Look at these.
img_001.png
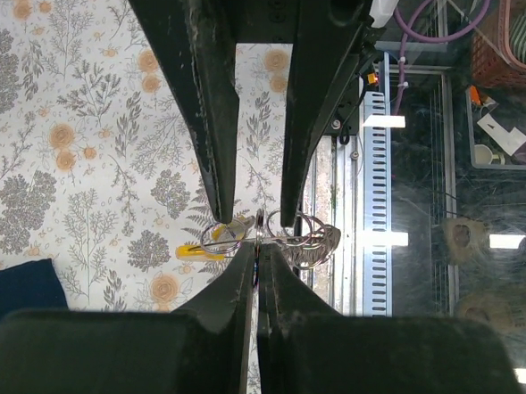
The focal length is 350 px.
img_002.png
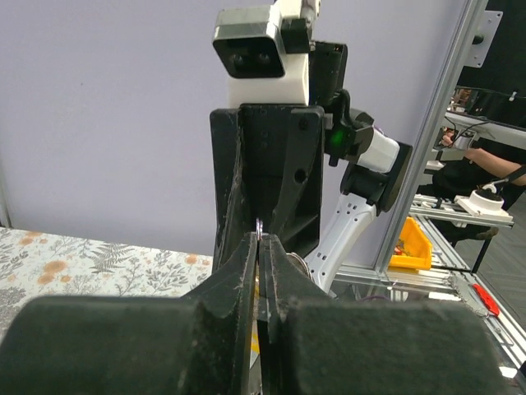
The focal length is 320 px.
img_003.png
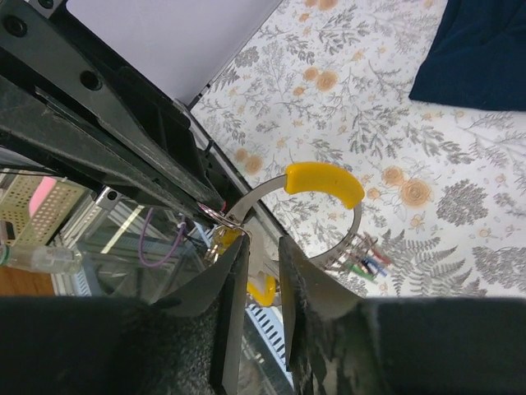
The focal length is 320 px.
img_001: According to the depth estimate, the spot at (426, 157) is 52 cm from the camera.
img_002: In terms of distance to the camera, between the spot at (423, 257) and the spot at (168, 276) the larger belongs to the spot at (423, 257).
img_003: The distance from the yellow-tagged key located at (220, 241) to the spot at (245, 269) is 4 cm.
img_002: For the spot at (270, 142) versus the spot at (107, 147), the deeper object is the spot at (107, 147).
